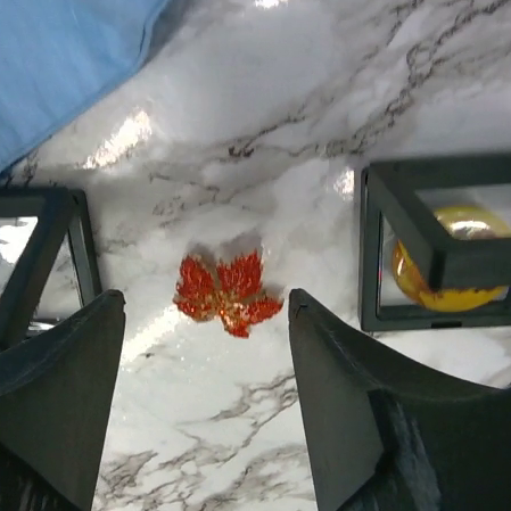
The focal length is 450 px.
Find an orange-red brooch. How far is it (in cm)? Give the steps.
Location: (225, 290)
Edges: (174, 297), (267, 294)
Apparent span = √((267 − 174)² + (297 − 294)²) = 93 px
Actual span ≈ 4.1 cm
Depth = focal length × actual span / apparent span = 450 × 4.1 / 93 = 19.8 cm
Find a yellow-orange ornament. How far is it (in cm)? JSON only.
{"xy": [466, 222], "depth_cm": 16.0}
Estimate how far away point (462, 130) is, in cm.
16.2
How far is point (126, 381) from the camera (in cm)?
22.0
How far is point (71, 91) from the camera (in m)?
0.163
